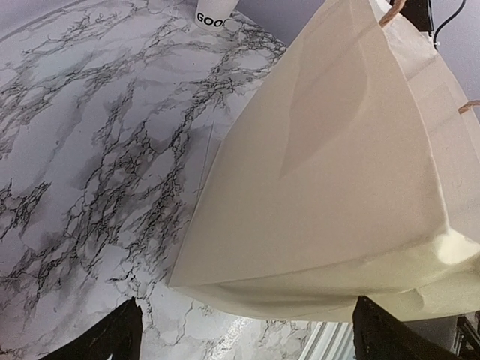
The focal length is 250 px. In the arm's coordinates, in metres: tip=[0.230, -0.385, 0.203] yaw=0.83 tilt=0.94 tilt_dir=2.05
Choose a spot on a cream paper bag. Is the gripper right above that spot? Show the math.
Cream paper bag: at (340, 195)
Where the gripper would land: (174, 300)
Offset right in the image ≈ 0.021 m
Offset up in the image ≈ 0.042 m
Image right, in the arm's axes = (cos(yaw), sin(yaw)) = (cos(0.83), sin(0.83)) = (0.675, 0.738)
Image up, in the arm's axes = (-sin(yaw), cos(yaw)) = (-0.738, 0.675)
Move = offset right · image right + offset up · image up = 0.021 · (0.675, 0.738) + 0.042 · (-0.738, 0.675) = (-0.017, 0.044) m
Target = tip + move = (0.230, -0.385) + (-0.017, 0.044) = (0.213, -0.341) m
Length of the move = √((-0.017)² + 0.044²) = 0.047 m
Lined up (within 0.02 m)? 0.047 ≥ 0.02, so no
